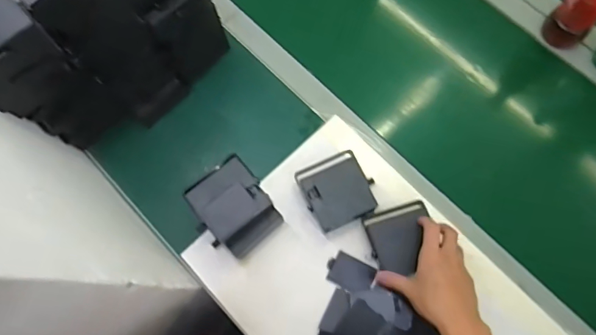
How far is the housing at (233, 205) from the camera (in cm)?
61.1
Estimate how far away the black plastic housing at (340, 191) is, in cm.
63.1
